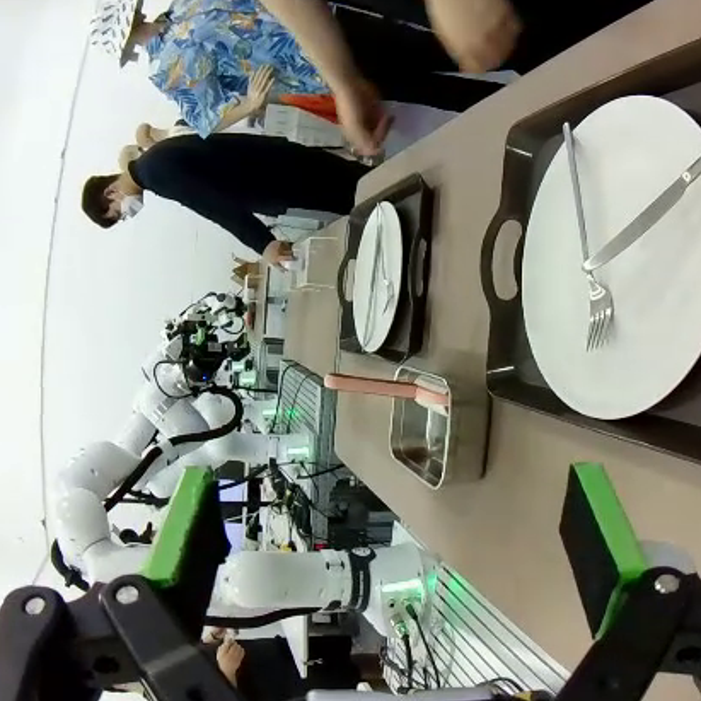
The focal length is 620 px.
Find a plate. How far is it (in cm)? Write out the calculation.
Location: (367, 292)
Opposite edges: (370, 350), (385, 202)
Apparent size = sqrt((385 - 370)^2 + (350 - 202)^2) = 149 px
Physical size ≈ 26.3 cm
Depth = focal length * physical size / apparent size = 620 * 26.3 / 149 = 109.4 cm
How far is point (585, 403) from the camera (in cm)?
48.8
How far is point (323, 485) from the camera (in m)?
2.282
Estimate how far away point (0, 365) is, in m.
4.029
